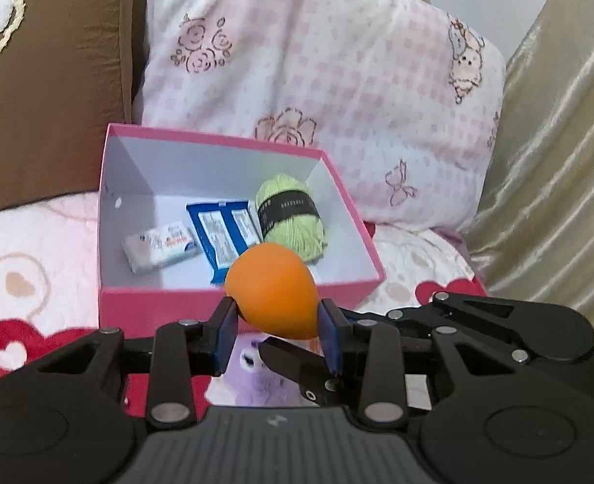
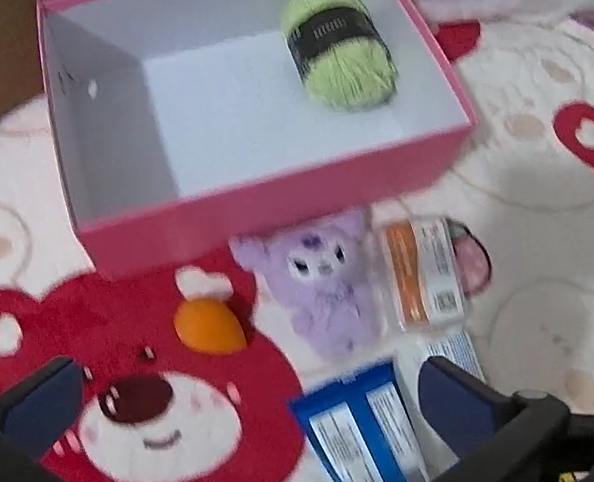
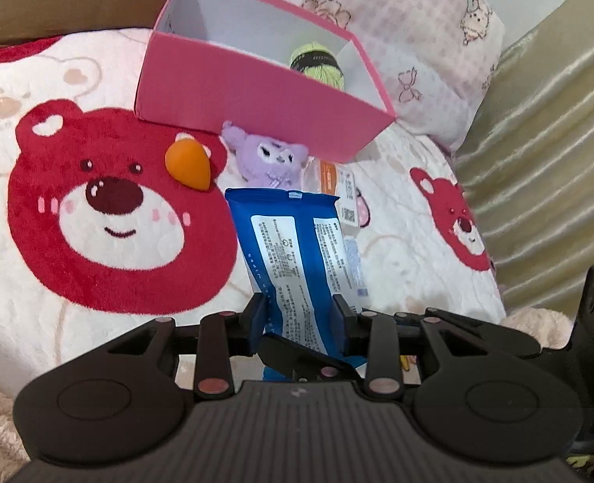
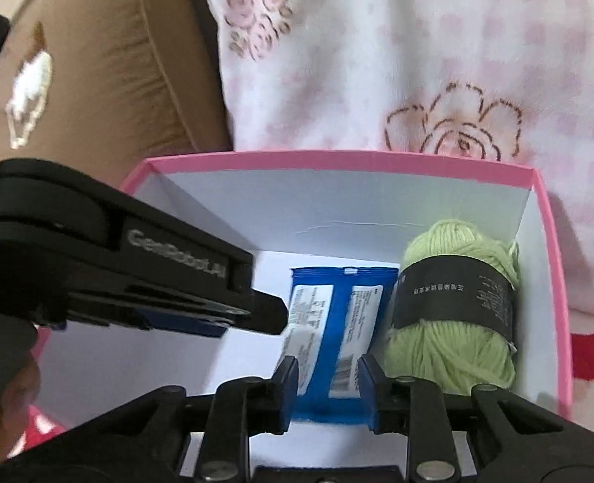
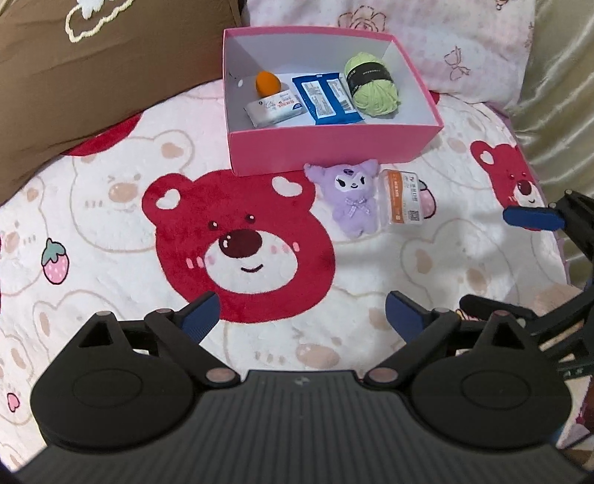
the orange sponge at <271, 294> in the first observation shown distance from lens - 15 cm
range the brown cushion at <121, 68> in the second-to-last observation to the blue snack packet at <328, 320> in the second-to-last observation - 27 cm
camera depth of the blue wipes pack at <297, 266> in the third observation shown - 16 cm
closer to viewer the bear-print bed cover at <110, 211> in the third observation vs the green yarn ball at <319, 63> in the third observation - the bear-print bed cover
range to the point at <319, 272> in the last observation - 36 cm
